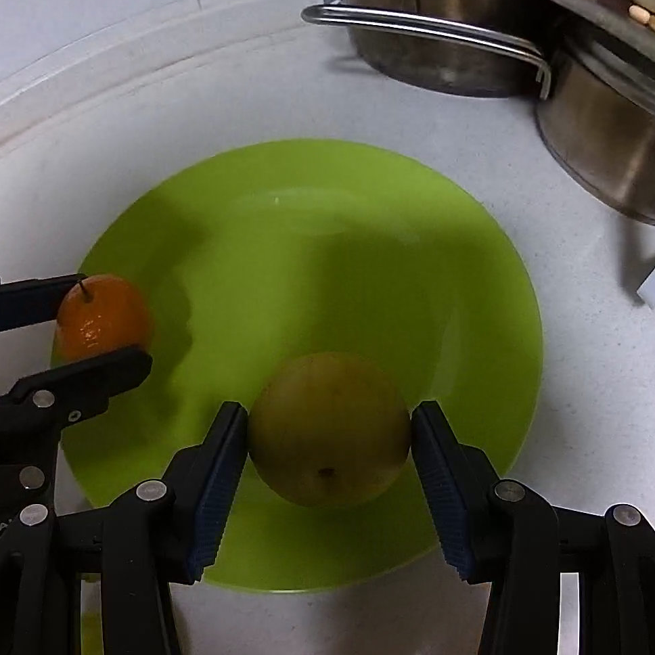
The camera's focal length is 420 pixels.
Would a line sliding down from the top of the photo reach the yellow-green round fruit at (x=329, y=429) before the mandarin at (x=105, y=317)? Answer: No
Which appears later when sweeping across the photo from left to right, the mandarin at (x=105, y=317) or the yellow-green round fruit at (x=329, y=429)? Answer: The yellow-green round fruit
If you had to point to where the mandarin at (x=105, y=317) isn't, would you point left or right of centre? Answer: Right
